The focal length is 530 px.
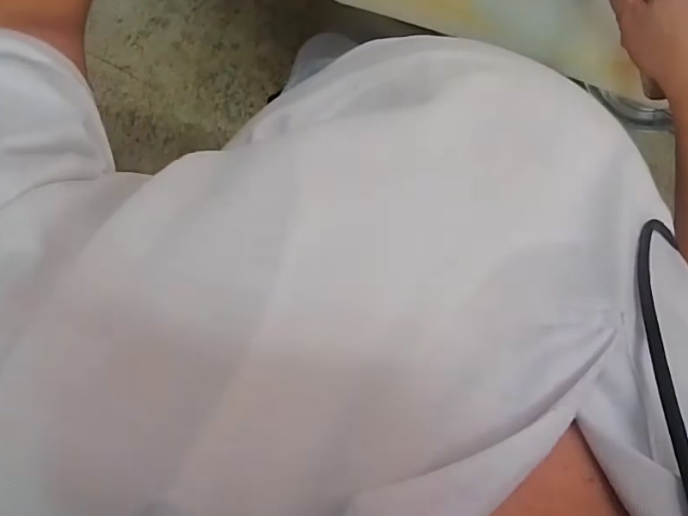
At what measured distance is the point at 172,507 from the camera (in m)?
0.122

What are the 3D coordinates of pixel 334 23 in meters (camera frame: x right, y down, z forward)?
(-0.029, -0.594, 1.255)

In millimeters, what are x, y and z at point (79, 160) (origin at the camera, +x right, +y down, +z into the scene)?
(-109, -35, 195)

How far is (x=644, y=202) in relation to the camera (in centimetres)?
25.1

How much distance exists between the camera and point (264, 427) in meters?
0.139

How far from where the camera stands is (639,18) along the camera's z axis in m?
0.314

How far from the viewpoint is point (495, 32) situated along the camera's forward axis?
1.362ft

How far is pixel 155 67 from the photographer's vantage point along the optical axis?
50.29 inches

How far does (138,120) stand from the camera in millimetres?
1354

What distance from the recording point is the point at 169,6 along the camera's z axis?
1.187 m

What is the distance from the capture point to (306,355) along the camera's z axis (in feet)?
0.509
